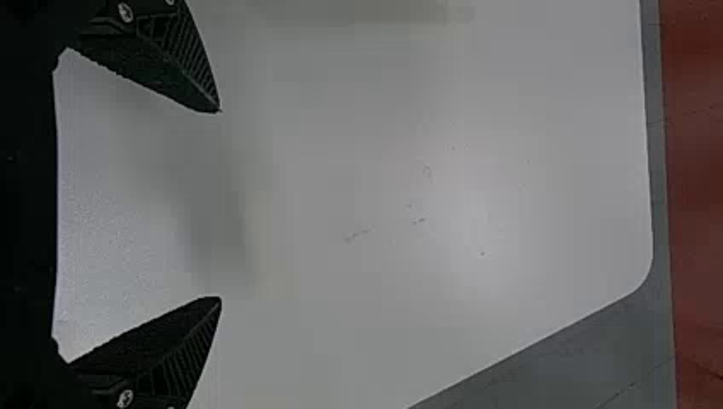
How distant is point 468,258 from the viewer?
0.286 meters

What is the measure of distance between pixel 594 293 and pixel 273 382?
301 mm

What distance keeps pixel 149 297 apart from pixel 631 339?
2229 mm

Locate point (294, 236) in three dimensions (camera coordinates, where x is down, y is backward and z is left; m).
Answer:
(0.020, -0.230, 0.045)

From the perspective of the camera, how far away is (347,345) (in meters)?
0.250

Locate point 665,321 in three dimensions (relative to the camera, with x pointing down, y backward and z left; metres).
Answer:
(0.618, -1.917, -1.562)

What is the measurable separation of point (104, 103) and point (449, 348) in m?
0.274

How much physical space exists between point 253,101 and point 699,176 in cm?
249.3

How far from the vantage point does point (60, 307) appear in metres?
0.183

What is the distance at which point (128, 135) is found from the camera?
19.1 centimetres

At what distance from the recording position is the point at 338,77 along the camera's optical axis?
234 millimetres

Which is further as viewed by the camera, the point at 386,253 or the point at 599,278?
the point at 599,278

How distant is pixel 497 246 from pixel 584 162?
0.119 metres

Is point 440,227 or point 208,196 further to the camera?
point 440,227

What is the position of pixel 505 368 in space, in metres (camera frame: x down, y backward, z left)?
(0.662, -1.467, -0.552)

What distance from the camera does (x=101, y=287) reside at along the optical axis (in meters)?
0.190

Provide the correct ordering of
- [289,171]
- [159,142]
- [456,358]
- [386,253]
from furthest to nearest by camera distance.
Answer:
1. [456,358]
2. [386,253]
3. [289,171]
4. [159,142]

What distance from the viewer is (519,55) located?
0.291 meters

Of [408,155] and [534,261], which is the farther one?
[534,261]

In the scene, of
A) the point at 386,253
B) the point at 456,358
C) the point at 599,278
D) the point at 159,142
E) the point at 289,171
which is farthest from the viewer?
the point at 599,278

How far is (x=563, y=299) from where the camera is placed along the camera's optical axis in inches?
13.13

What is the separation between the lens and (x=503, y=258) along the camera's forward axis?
0.301 meters

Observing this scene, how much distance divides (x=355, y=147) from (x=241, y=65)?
0.273 feet
